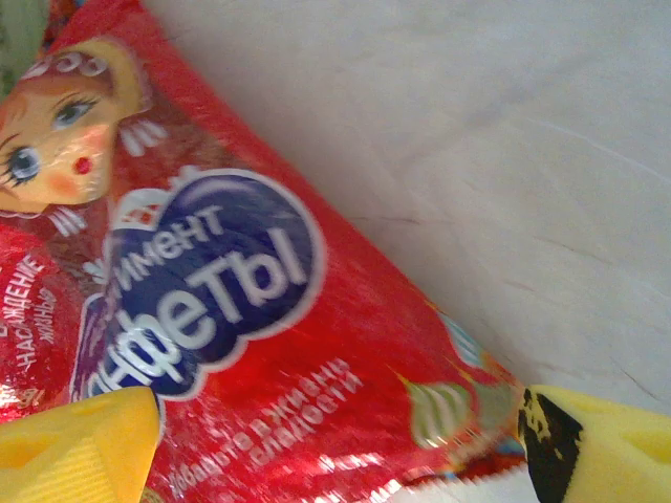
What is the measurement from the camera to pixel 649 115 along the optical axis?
0.110 metres

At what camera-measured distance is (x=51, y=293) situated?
0.153 meters

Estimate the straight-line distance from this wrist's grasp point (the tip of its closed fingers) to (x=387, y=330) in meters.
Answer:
0.035

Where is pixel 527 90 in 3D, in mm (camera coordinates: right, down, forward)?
(58, -48, 121)

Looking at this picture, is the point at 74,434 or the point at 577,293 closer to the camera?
the point at 74,434

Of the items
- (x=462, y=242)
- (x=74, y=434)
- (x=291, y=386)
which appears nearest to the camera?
(x=74, y=434)

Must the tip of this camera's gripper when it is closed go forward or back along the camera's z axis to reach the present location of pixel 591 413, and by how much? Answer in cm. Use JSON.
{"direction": "back", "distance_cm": 1.8}

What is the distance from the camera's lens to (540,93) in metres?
0.120

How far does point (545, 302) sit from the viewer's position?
5.20 inches

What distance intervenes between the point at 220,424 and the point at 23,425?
5.7cm

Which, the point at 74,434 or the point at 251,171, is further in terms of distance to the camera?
the point at 251,171

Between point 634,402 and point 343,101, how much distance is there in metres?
0.137

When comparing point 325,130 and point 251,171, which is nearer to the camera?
point 251,171

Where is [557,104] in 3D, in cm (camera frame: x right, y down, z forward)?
(6.6, -4.3, 11.8)

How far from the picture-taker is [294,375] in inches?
4.65

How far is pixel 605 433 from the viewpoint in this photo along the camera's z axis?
0.068 metres

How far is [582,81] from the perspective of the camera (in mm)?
115

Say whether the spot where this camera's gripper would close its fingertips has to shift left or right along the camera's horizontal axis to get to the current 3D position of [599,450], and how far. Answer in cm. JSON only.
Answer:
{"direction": "right", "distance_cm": 4.2}

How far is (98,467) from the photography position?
72mm

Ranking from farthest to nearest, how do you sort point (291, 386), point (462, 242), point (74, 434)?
point (462, 242) > point (291, 386) > point (74, 434)

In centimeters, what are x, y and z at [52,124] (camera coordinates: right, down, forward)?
(-8.2, -3.8, 12.1)

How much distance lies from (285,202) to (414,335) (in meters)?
0.055

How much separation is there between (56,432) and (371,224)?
0.362 ft

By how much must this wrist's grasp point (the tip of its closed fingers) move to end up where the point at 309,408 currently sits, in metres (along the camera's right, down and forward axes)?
(-0.007, 0.010, 0.025)

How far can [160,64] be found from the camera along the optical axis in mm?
132

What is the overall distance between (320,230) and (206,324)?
4.3 cm

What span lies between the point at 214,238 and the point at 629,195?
0.387 feet
